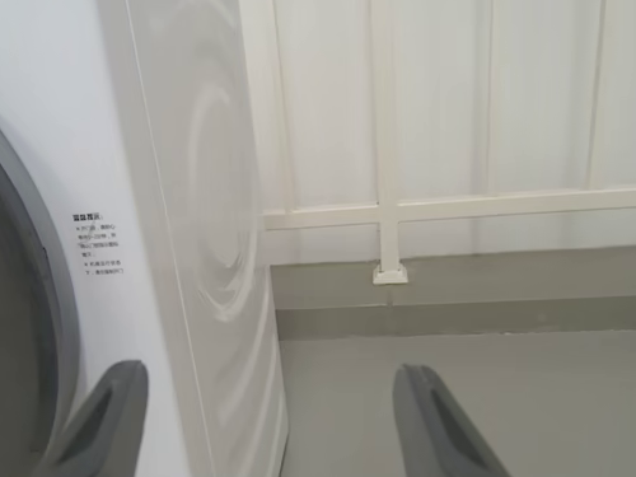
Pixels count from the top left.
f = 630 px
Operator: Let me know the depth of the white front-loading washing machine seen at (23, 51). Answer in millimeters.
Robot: ~399mm.
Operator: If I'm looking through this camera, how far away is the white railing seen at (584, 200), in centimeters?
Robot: ~133.7cm.
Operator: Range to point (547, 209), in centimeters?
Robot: ~134.8cm.
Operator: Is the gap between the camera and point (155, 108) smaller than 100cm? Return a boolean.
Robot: True
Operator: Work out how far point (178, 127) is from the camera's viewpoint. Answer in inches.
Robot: ~20.3in.
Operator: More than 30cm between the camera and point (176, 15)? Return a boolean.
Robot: True
